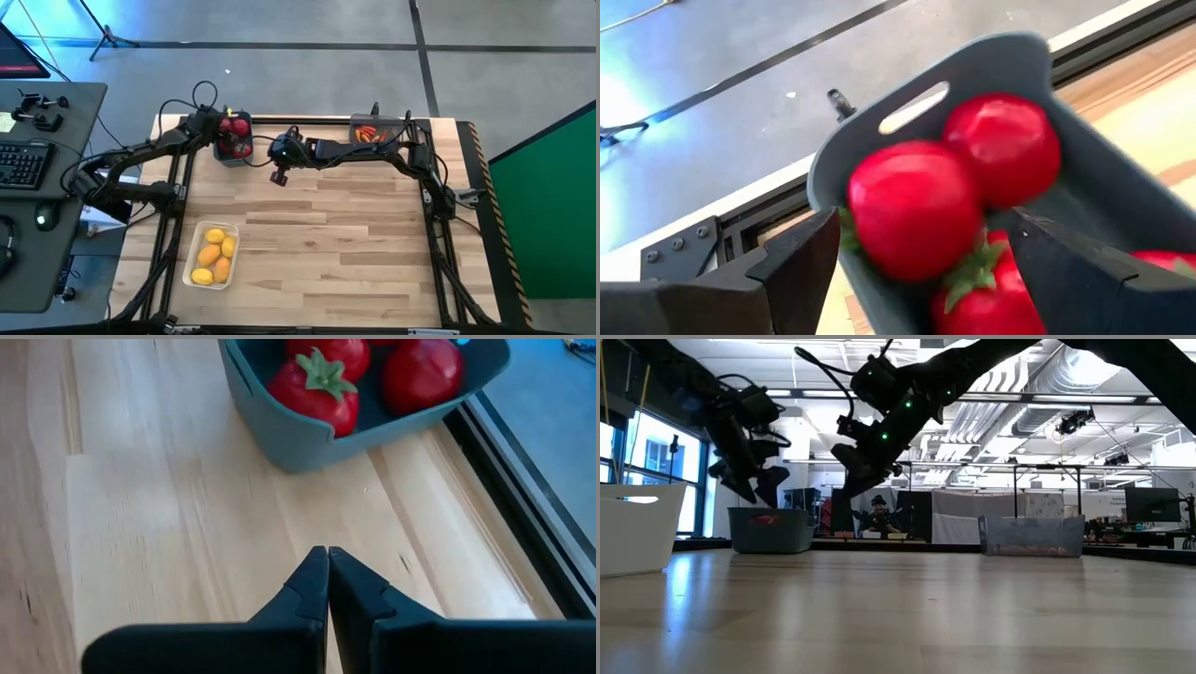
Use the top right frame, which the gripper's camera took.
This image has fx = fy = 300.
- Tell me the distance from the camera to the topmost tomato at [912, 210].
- 13.5 centimeters.
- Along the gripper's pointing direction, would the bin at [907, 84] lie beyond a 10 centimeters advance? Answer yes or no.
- No.
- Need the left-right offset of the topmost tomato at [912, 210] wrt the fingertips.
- 0.5 centimeters left.
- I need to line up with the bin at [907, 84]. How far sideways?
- 0.6 centimeters left.
